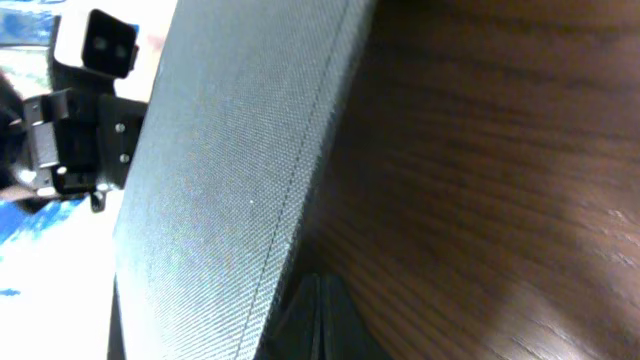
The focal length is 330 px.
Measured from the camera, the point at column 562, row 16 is 0.086m away.
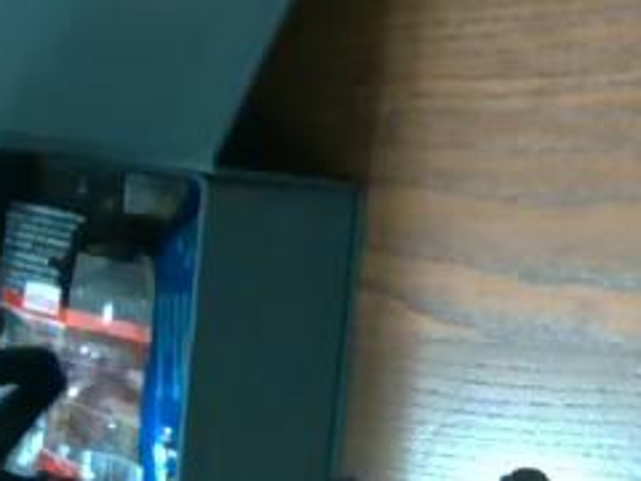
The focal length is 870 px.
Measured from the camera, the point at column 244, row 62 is 0.266m away.
